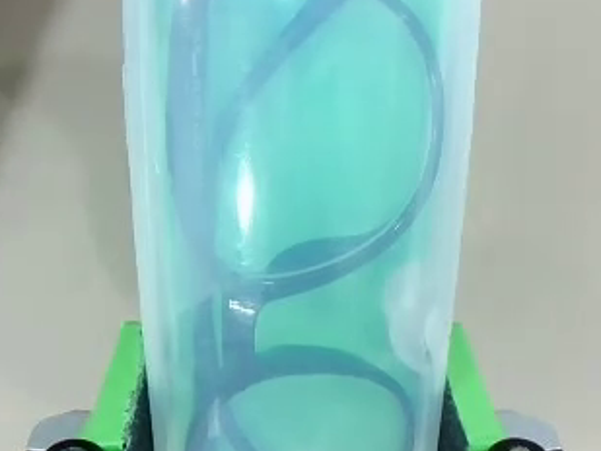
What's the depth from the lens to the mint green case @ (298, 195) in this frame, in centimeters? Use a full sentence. The camera is separated from the mint green case @ (298, 195) by 11.4cm.
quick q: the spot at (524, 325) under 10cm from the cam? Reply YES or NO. NO
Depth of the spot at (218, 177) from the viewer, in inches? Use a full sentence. From the viewpoint of this photo, the spot at (218, 177) is 4.4in away.
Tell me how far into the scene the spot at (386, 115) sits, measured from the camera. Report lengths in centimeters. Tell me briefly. The spot at (386, 115) sits 11.1cm from the camera.
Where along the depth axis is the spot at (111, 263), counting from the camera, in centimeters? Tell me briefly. The depth of the spot at (111, 263) is 21.9cm.
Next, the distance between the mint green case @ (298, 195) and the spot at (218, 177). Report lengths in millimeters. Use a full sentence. Measured point to point, the mint green case @ (298, 195) and the spot at (218, 177) are 13mm apart.
